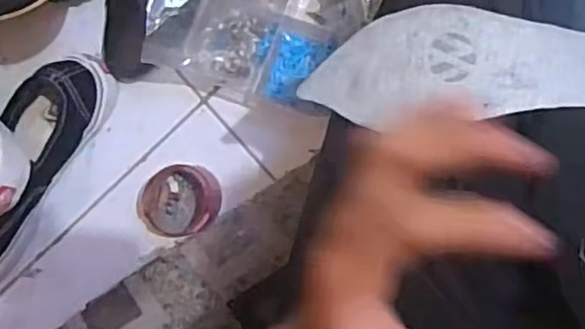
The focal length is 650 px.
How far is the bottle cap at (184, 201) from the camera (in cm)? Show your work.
Edges: (136, 201), (222, 201)
True size ≈ 7.4 cm
Apparent size = 222 - 136 = 86 px
Distance from the camera = focal length * true size / apparent size = 650 * 7.4 / 86 = 55.9 cm
